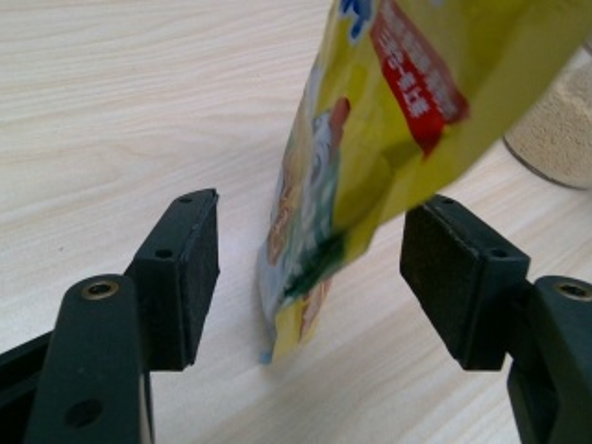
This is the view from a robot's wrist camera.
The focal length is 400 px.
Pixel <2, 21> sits 25.6cm from the camera.
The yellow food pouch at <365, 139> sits 8.3cm from the camera.
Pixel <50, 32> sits 26.0cm from the camera.
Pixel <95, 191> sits 19.0cm from the camera.
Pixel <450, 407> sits 16.4cm from the camera.
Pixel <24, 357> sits 6.5cm from the camera.
